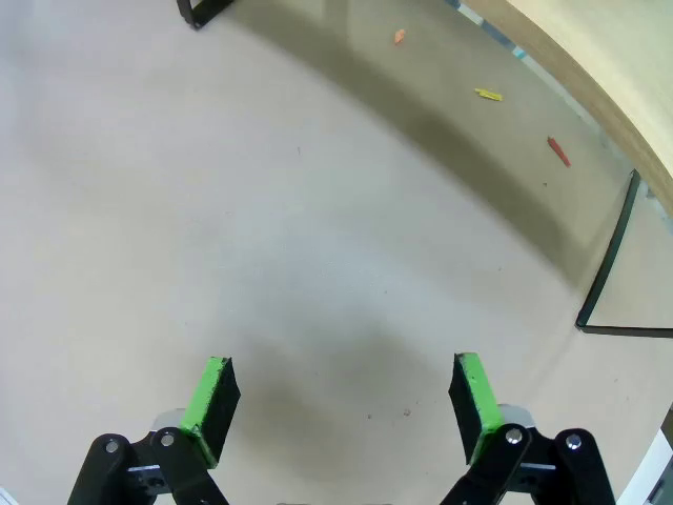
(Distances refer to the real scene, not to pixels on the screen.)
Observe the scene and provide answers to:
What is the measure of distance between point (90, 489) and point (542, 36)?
19.3 centimetres

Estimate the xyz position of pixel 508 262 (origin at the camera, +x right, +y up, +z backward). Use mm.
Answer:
(128, -3, -264)

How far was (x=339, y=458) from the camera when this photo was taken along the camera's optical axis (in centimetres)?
23.7

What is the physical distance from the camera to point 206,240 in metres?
0.239

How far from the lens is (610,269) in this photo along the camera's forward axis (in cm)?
27.6

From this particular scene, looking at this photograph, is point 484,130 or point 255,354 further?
point 484,130

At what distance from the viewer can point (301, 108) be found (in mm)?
255

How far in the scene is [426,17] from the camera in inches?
10.88

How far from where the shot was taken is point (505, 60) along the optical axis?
28.2cm

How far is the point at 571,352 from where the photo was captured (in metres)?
0.265

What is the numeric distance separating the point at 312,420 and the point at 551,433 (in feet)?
0.654

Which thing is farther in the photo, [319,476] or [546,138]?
[546,138]

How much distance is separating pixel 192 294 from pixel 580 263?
0.302 meters

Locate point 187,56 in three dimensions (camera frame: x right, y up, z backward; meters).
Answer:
(-0.114, 0.156, -0.248)

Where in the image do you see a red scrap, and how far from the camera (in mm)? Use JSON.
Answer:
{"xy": [558, 153], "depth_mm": 280}

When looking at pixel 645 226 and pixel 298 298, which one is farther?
pixel 645 226

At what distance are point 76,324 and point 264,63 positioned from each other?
23.4 cm

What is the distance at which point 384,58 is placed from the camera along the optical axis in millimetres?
267
